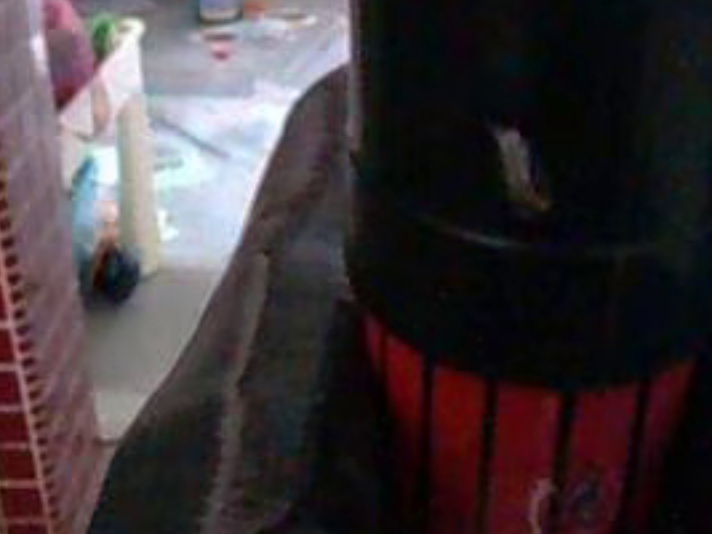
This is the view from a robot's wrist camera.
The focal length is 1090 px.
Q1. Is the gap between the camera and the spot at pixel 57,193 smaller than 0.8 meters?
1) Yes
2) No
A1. 2)

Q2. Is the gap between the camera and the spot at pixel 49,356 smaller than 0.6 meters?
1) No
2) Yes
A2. 1)

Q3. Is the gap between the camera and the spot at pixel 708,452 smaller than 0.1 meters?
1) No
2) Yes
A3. 2)

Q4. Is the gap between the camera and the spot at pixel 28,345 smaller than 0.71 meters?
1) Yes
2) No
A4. 2)

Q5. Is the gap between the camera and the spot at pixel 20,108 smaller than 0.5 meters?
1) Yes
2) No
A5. 2)

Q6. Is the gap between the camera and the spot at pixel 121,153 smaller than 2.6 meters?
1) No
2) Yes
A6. 2)

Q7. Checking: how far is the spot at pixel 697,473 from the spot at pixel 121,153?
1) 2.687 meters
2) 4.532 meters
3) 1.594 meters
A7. 3)

